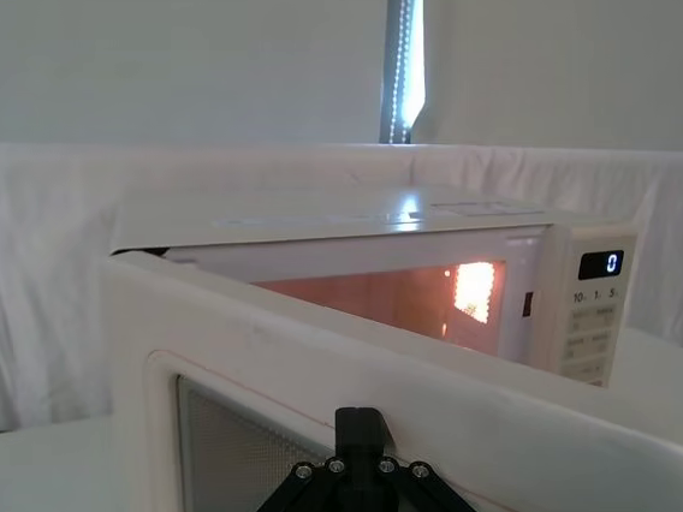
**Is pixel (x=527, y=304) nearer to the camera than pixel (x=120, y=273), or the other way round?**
pixel (x=120, y=273)

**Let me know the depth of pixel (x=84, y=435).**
505 mm

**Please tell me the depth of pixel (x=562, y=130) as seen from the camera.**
1038 mm

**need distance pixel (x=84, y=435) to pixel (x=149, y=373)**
335 mm

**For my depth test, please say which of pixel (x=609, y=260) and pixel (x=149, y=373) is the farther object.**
pixel (x=609, y=260)

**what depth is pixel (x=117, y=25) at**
722 mm

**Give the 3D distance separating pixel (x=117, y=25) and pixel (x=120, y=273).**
637 mm

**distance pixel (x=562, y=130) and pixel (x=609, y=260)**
720 mm

